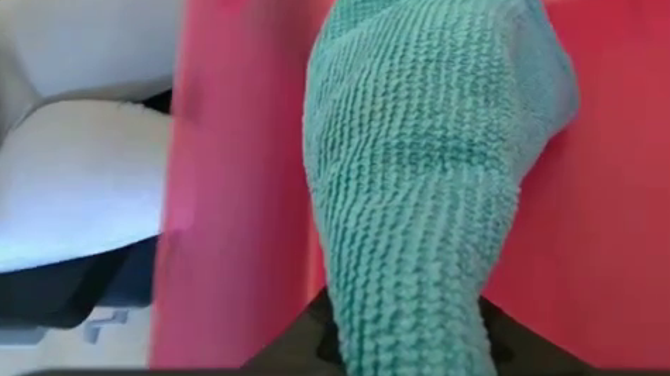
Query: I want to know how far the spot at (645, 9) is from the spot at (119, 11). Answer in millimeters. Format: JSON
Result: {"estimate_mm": 568}
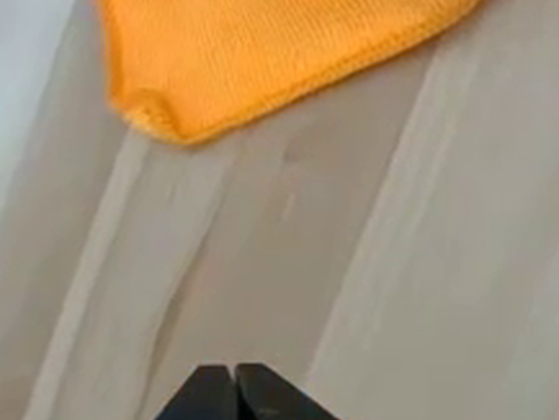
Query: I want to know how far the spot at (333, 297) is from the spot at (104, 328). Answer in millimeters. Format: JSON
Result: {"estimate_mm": 82}
